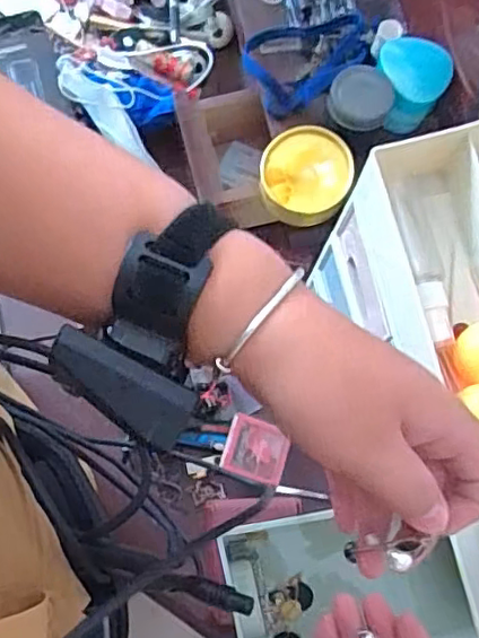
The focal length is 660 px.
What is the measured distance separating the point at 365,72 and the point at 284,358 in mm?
438

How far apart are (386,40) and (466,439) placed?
1.597 feet

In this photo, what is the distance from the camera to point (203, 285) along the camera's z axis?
27.4cm

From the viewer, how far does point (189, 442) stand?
66.6 centimetres

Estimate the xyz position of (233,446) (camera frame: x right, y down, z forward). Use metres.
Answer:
(-0.008, 0.130, 0.659)

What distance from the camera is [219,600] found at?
29.4 cm

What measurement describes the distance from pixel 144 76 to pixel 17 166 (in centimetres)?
50.2

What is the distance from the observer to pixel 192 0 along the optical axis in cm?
81.9

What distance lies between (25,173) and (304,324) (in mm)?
139

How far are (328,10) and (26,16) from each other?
1.153 feet

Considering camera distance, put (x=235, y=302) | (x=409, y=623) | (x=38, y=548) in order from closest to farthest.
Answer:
(x=235, y=302)
(x=38, y=548)
(x=409, y=623)

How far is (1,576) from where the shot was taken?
270mm

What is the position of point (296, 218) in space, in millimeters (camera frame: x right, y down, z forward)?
(51, -92, 638)

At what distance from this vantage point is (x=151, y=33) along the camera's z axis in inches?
30.94

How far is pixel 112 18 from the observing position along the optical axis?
0.804m

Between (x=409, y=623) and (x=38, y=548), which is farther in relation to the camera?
(x=409, y=623)

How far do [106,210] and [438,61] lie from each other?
0.478 metres

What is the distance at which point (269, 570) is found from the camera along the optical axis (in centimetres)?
45.0

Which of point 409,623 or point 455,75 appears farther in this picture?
point 455,75

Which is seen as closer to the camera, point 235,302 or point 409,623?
point 235,302

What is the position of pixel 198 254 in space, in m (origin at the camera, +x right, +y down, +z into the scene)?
(-0.018, -0.026, 0.279)

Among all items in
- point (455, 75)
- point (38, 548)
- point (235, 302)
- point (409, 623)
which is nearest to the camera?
point (235, 302)

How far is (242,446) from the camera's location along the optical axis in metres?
0.660
